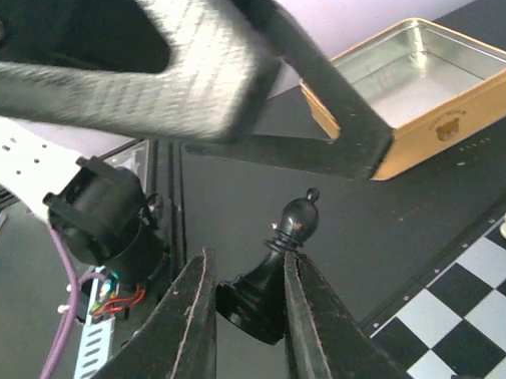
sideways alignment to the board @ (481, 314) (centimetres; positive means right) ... +16
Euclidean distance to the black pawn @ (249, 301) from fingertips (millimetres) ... 7
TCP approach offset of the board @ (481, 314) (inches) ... 5
